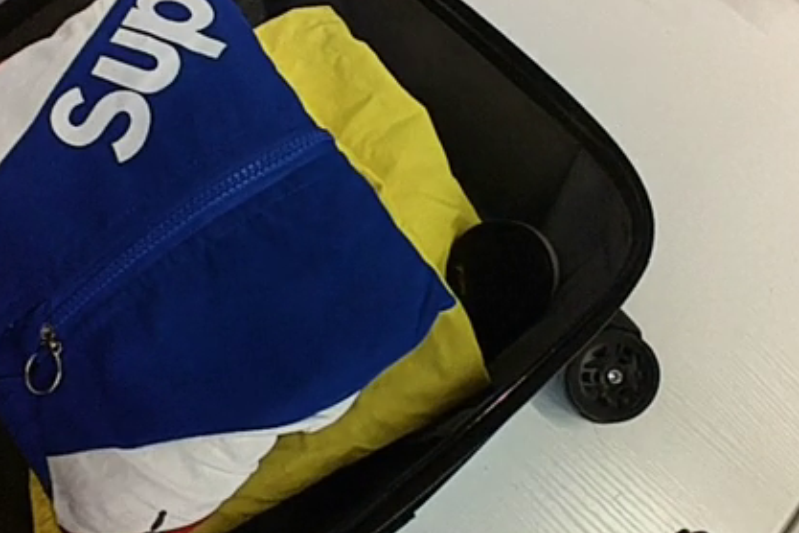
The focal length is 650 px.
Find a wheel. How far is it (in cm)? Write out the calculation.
Position in the image: (614, 374)
Edges: (581, 412), (647, 346)
Size in the image = √((647 - 581)² + (412 - 346)²) = 93 px
Real size ≈ 5.5 cm
Depth = focal length · real size / size in the image = 650 · 5.5 / 93 = 38.4 cm
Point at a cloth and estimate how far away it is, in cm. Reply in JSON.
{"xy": [159, 261], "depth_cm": 25.2}
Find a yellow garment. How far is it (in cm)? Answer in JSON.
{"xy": [355, 98], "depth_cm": 38.4}
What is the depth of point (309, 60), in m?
0.391
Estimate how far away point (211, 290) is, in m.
0.253
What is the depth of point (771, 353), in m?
0.417
